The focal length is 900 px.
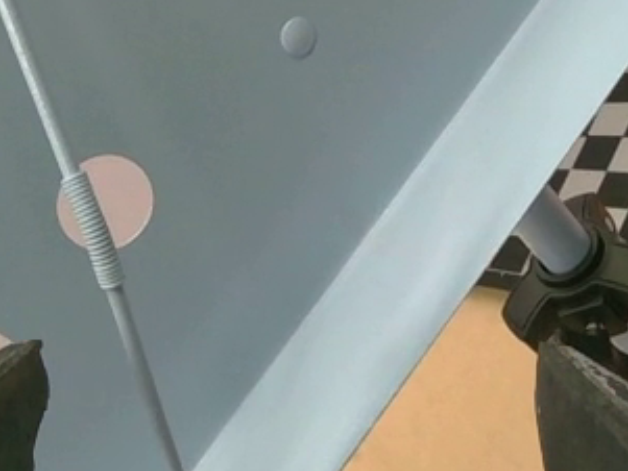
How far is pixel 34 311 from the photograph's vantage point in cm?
18.1

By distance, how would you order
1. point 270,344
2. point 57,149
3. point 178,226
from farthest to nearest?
point 270,344, point 178,226, point 57,149

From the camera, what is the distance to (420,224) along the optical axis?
21.1cm

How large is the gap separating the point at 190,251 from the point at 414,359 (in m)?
0.053

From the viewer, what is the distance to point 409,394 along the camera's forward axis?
765 mm

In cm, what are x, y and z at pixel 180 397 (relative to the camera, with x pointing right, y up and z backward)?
(-3.0, -3.6, -20.2)

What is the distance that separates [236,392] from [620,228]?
550 mm

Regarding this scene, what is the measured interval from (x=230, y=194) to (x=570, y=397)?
0.093m

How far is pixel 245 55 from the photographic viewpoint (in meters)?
0.189

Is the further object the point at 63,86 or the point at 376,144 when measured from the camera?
the point at 376,144

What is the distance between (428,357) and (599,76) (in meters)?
0.588

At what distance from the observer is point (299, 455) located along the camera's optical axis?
7.70 inches

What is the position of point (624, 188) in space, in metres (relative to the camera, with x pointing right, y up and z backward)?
(0.251, 0.038, -0.714)

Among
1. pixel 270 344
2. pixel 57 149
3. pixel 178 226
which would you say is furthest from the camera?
pixel 270 344

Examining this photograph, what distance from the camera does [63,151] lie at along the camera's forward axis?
0.163 meters

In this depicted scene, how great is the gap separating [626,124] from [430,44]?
0.592 metres

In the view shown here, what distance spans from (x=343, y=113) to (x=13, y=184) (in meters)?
0.074

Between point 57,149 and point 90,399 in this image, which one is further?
point 90,399

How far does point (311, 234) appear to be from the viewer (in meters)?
0.209

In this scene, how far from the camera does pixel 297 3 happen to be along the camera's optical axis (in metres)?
0.192

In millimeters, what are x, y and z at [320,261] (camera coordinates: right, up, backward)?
(2, -6, -212)

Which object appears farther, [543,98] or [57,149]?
[543,98]

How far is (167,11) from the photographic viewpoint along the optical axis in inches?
7.00
